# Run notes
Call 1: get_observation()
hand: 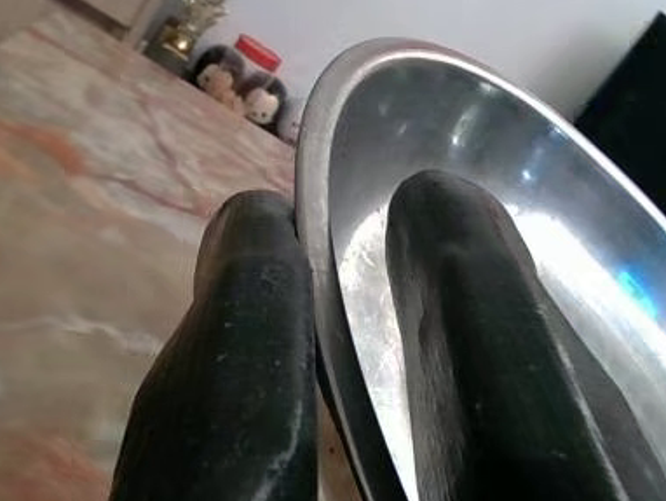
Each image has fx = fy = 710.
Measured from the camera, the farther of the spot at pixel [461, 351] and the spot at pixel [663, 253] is the spot at pixel [663, 253].
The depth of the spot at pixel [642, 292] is 224 mm.
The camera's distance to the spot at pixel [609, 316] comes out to 218 mm.
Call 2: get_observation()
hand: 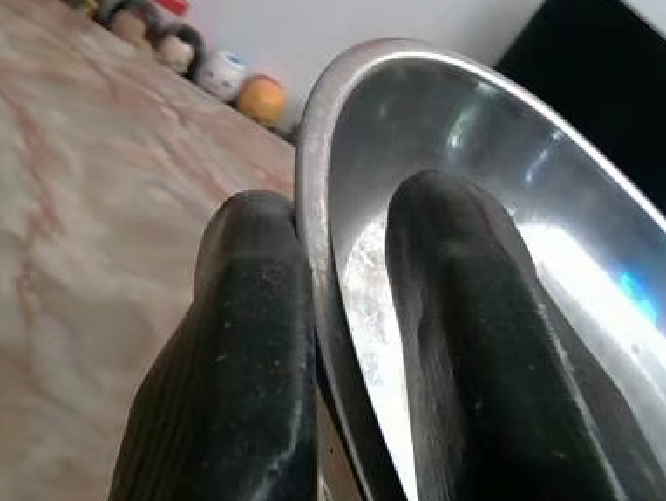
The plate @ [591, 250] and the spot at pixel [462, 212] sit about 144 mm from each other.
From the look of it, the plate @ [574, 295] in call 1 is 215 mm from the camera.
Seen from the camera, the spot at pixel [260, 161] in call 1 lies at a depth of 739 mm.
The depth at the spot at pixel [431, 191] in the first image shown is 97 mm.
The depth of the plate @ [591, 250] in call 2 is 220 mm.
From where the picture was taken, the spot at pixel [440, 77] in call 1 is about 173 mm away.
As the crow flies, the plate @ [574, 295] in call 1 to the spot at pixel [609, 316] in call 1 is 14 mm.
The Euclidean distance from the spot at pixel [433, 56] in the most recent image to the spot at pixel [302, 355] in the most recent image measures 115 mm.
